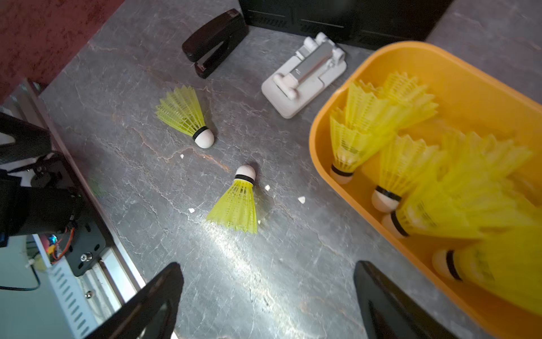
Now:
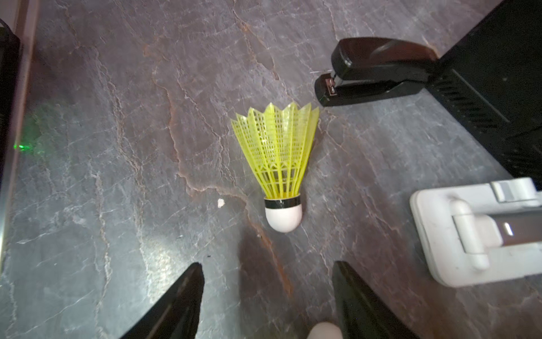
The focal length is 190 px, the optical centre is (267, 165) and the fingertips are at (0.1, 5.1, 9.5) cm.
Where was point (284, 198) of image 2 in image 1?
[196, 130]
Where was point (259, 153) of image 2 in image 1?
[172, 120]
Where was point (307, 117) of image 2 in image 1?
[179, 92]
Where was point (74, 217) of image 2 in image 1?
[130, 202]
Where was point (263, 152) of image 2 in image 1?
[173, 119]
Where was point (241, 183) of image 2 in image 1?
[186, 142]
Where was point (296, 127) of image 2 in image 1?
[177, 99]
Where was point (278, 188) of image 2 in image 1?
[192, 129]
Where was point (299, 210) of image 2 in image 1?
[209, 132]
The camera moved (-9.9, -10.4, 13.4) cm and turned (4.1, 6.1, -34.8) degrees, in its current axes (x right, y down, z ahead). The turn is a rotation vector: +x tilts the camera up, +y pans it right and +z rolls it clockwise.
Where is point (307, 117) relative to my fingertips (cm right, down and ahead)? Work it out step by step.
Same point in image 1: (179, 92)
Lens distortion: small
Without the rotation = (179, 92) rotated by (-4.1, -6.1, 34.8) degrees = (213, 61)
Disparity in x = 213 − 307 = -94 px
Pixels from centre = 213 − 267 = -54 px
Depth = (focal length × move right − pixels from centre × move ahead) / disparity = (190 × (-9.9) − (-54) × 13.4) / (-94) = (-1881 − (-723.6)) / (-94) = -1157.4 / (-94) = 12.3 cm
Right of the camera ≈ 2.6 cm
Down from the camera ≈ -2.9 cm
From the fingertips = (right, down, depth) − fingertips = (2.6, -2.9, 12.3) − (0.1, 5.1, 9.5) = (2.5, -8.0, 2.8) cm
Between the fingers? no
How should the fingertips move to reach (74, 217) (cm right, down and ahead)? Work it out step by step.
Same point in image 1: (130, 202)
Lens distortion: small
Without the rotation = (130, 202) rotated by (-4.1, -6.1, 34.8) degrees = (97, 120)
Disparity in y = 120 − 217 = -97 px
Pixels from centre = 120 − 165 = -45 px
Depth = (focal length × move down − pixels from centre × move ahead) / disparity = (190 × (-10.4) − (-45) × 13.4) / (-97) = (-1976 − (-603)) / (-97) = -1373 / (-97) = 14.2 cm
Right of the camera ≈ -14.5 cm
Down from the camera ≈ 3.6 cm
From the fingertips = (right, down, depth) − fingertips = (-14.5, 3.6, 14.2) − (0.1, 5.1, 9.5) = (-14.6, -1.5, 4.7) cm
Between the fingers? no
